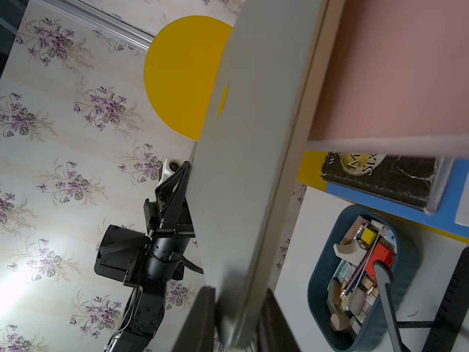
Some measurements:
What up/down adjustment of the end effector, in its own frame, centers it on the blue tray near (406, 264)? 0.237 m down
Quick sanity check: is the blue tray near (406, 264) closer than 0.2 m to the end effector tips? no
